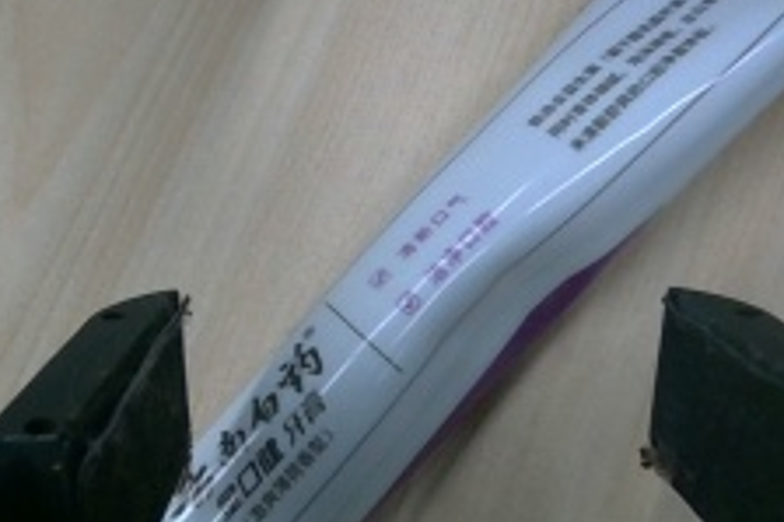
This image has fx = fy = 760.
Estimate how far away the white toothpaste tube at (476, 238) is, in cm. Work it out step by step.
True size: about 3.0 cm
Opposite edges: (425, 188), (553, 313)
Size in the image = sqrt((553 - 425)^2 + (313 - 188)^2) = 179 px
Depth = focal length * true size / size in the image = 760 * 3.0 / 179 = 12.7 cm
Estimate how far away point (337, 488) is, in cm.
11.4
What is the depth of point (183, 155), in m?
0.159
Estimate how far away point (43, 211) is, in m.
0.164
